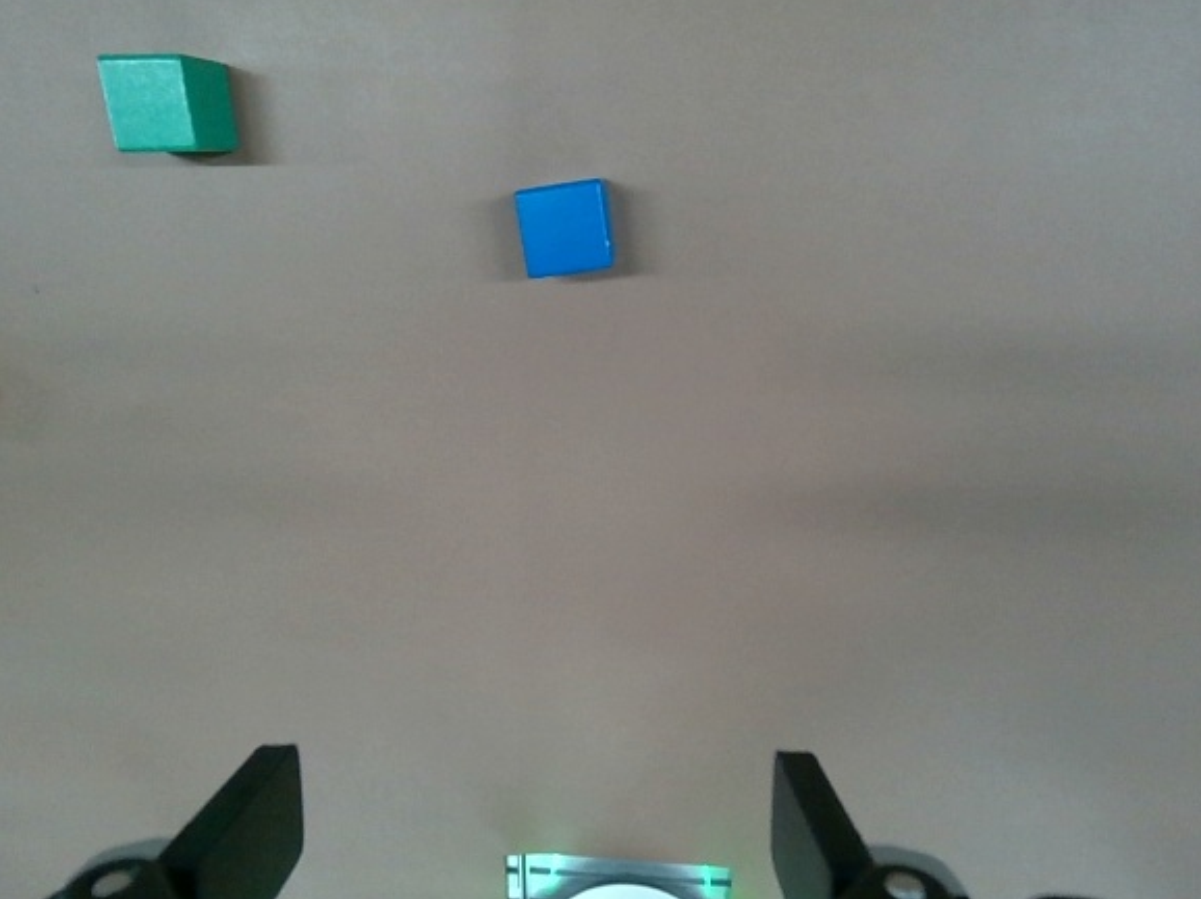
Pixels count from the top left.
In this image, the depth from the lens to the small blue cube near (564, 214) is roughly 46 centimetres.
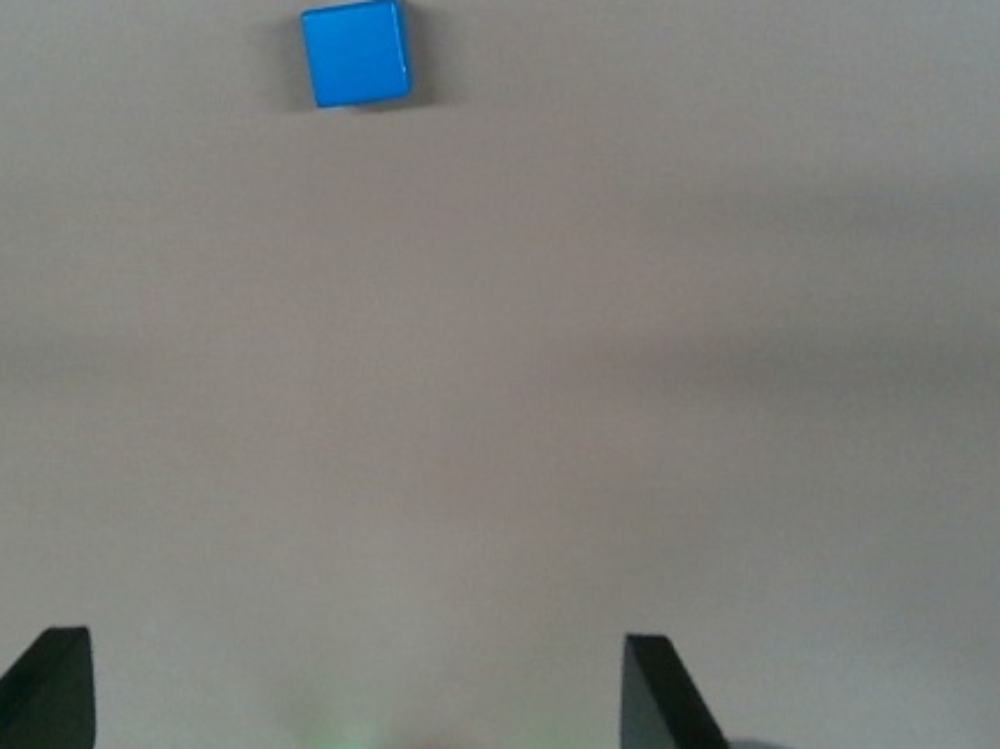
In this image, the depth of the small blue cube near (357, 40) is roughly 46 centimetres.
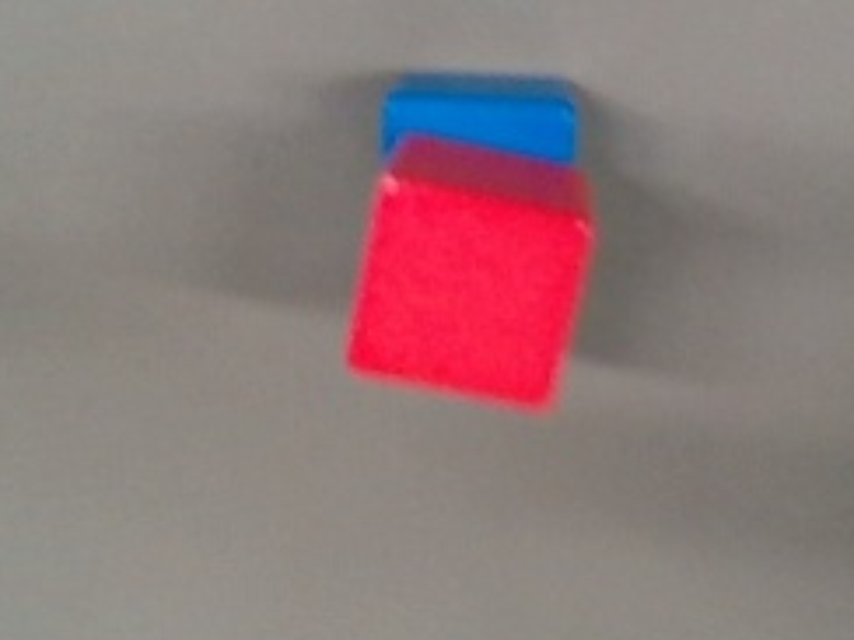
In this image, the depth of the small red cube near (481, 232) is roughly 30 centimetres.
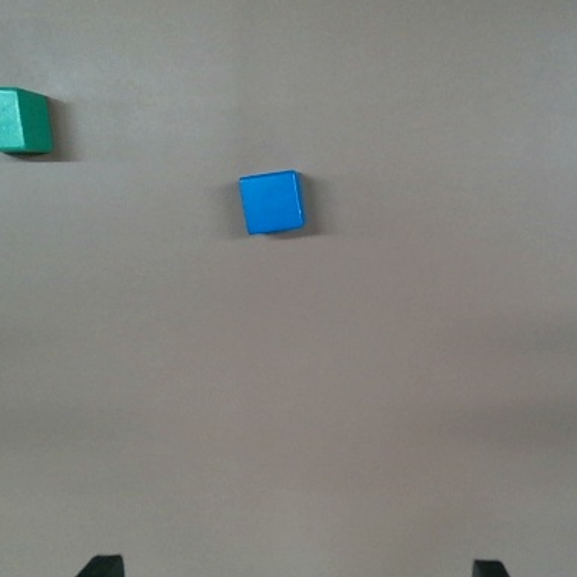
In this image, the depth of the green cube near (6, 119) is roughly 49 centimetres.
